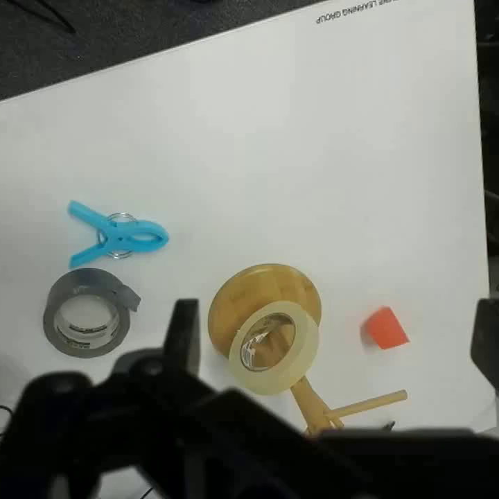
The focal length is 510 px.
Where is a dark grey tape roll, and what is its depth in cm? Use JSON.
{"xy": [82, 342], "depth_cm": 65.1}
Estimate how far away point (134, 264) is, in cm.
65.7
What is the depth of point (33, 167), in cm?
58.1
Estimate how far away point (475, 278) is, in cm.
79.3
